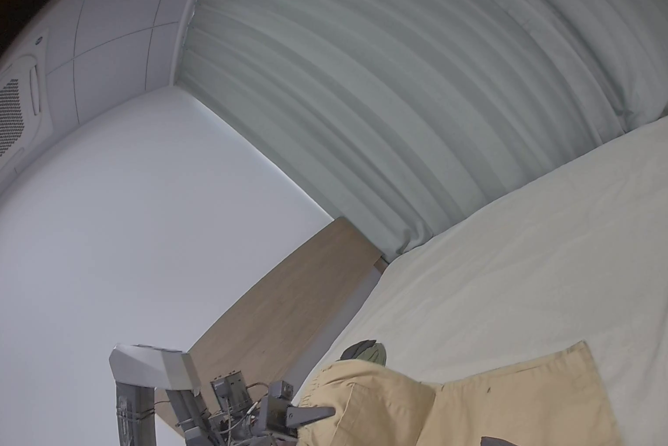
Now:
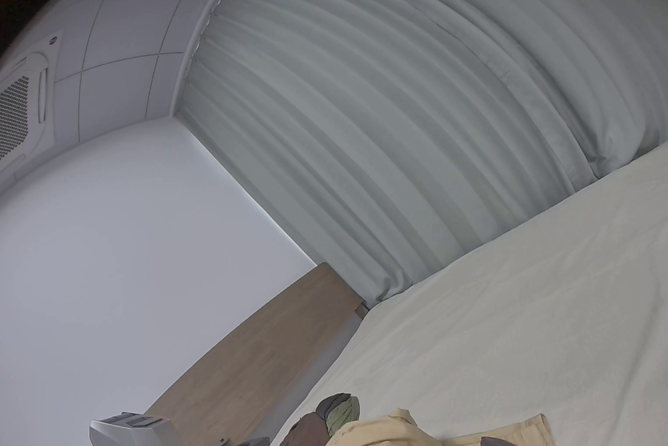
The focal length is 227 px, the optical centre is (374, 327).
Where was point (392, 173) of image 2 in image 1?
[411, 120]
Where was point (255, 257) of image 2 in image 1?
[271, 213]
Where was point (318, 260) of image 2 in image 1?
[336, 214]
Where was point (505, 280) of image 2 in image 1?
[533, 224]
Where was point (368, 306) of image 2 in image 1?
[388, 259]
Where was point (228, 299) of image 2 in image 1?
[246, 256]
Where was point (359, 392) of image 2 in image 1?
[384, 339]
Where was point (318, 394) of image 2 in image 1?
[342, 343]
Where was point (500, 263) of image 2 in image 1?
[528, 209]
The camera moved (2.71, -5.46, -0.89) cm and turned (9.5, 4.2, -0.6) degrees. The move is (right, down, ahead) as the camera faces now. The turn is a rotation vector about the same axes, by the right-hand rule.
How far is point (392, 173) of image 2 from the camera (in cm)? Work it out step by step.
Match in image 1: (411, 120)
Lens distortion: too large to triangulate
Depth ≈ 100.8 cm
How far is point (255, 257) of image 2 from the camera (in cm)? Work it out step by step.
Match in image 1: (271, 213)
Lens distortion: too large to triangulate
Depth ≈ 127.8 cm
